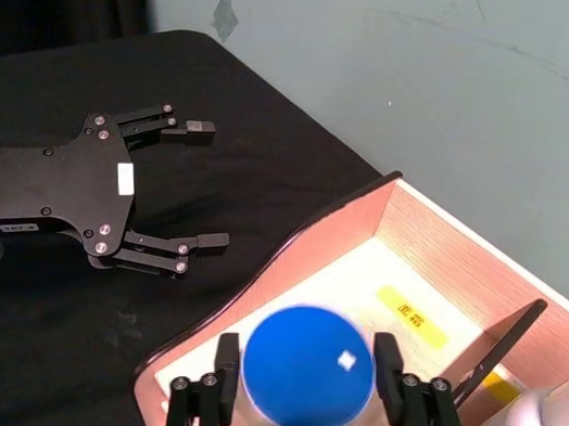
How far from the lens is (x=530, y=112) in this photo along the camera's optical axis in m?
0.346

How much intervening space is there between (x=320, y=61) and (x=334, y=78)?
31 mm

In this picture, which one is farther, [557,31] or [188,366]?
[557,31]

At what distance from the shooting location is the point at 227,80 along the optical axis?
0.613m

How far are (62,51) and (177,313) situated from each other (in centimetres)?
48.6

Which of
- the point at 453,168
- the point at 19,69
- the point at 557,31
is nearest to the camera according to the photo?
the point at 557,31

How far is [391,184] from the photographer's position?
0.878ft

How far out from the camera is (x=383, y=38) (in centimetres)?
43.5

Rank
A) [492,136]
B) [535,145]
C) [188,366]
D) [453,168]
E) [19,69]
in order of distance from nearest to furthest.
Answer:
[188,366] → [535,145] → [492,136] → [453,168] → [19,69]

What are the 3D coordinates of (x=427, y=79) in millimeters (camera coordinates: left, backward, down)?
(-139, -413, -130)

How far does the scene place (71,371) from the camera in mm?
298

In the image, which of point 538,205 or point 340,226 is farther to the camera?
point 538,205

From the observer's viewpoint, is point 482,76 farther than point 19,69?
No

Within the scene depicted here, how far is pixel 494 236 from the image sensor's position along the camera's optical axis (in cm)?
41.6

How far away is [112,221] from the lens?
229 millimetres

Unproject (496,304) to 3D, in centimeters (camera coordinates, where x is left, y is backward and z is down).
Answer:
(-12.2, -24.4, 5.3)

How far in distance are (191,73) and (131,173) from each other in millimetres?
417

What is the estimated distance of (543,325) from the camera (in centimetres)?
22.7

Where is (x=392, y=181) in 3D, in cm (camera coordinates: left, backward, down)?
(-6.8, -26.7, -2.0)

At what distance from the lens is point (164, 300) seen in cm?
34.5

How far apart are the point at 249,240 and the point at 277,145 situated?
15.8cm

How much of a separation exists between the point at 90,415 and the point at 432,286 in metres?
0.240

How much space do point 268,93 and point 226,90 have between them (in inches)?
2.32
